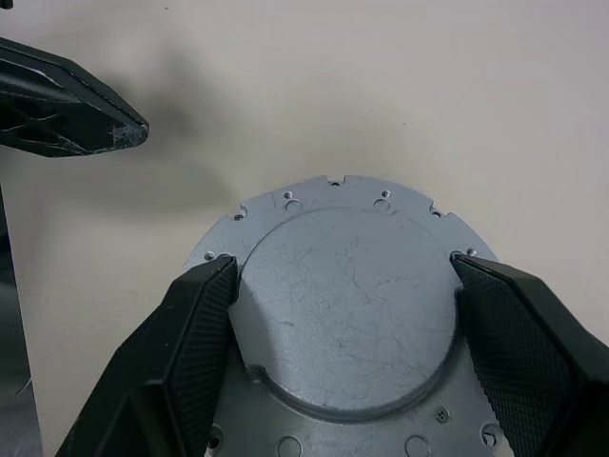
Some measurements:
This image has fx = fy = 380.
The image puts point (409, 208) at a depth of 11 centimetres.
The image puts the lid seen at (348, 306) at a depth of 9 centimetres.
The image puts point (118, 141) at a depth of 13 centimetres.
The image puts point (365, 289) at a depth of 9 centimetres.
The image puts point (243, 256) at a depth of 10 centimetres.
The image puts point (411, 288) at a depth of 9 centimetres.
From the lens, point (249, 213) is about 11 centimetres away.
